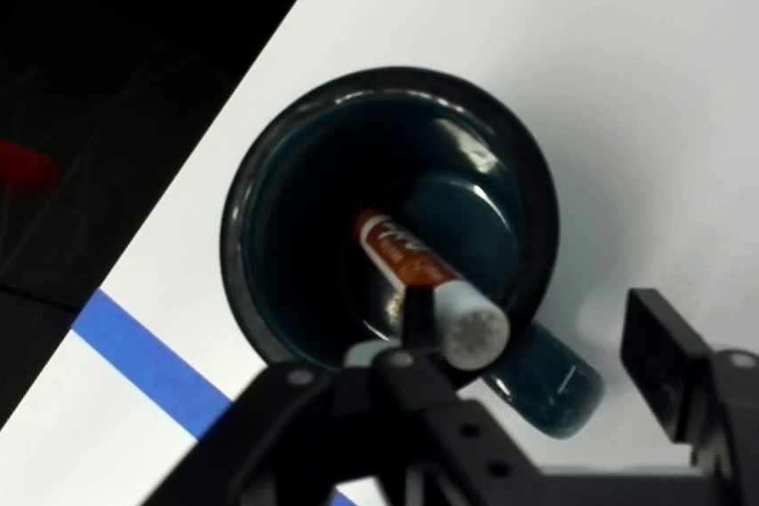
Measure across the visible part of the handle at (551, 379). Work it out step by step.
Real span ~ 2.5 cm
Endpoints: (520, 415), (577, 352)
Span in the image = sqrt((577 - 520)**2 + (415 - 352)**2) = 85 px
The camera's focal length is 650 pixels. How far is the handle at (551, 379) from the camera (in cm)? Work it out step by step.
Depth = focal length * real span / span in the image = 650 * 2.5 / 85 = 19.1 cm
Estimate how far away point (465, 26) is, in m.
0.294
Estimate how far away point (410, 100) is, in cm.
19.7
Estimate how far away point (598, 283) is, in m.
0.266
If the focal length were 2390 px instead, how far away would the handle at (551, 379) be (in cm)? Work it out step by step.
Depth = focal length * real span / span in the image = 2390 * 2.5 / 85 = 70.3 cm
